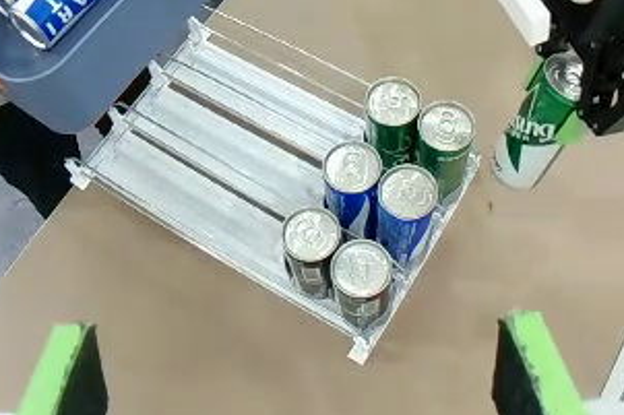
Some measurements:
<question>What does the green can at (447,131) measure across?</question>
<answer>4.6 cm</answer>
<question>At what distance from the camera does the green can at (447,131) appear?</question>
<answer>65.0 cm</answer>
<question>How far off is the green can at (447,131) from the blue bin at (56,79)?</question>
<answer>33.7 cm</answer>
